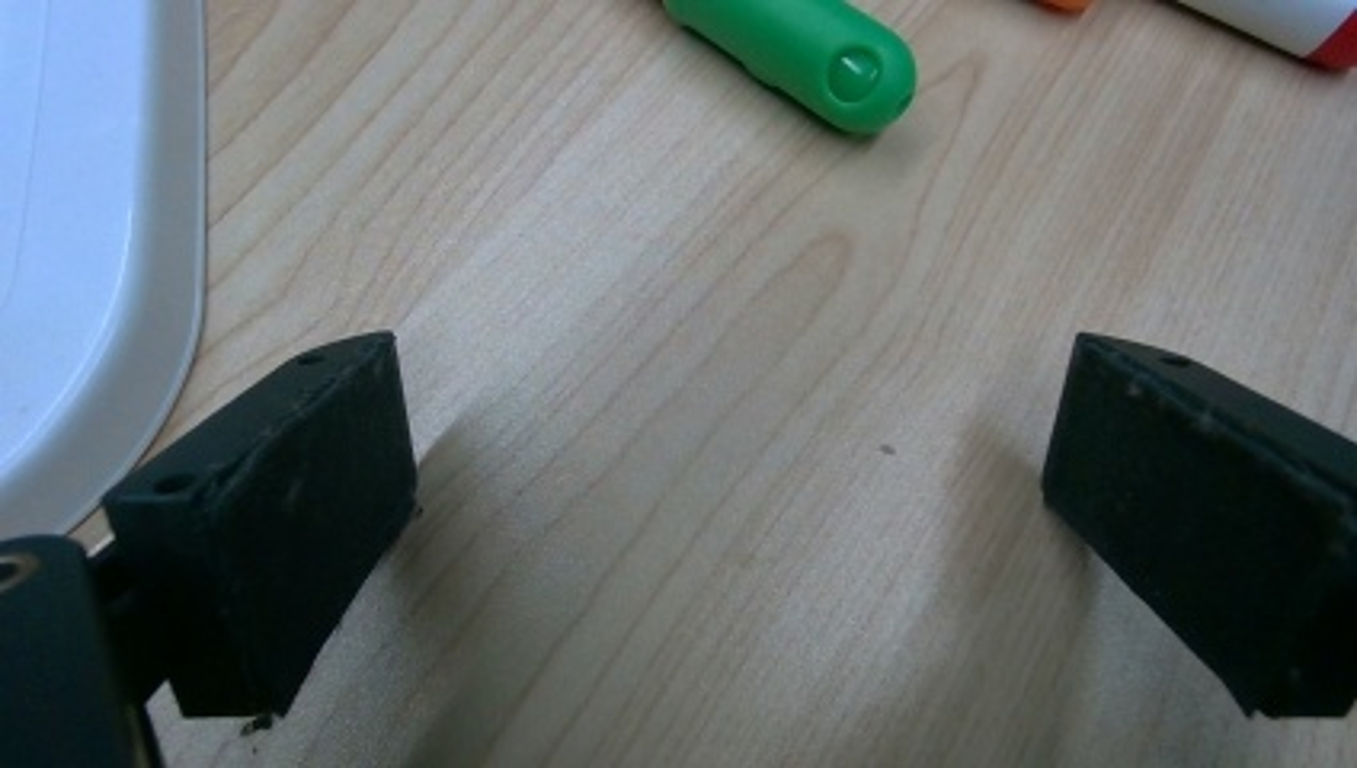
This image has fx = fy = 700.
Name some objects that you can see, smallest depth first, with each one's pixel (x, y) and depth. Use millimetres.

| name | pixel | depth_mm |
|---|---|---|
| green marker | [833, 59] | 110 |
| white plastic tray | [100, 100] | 111 |

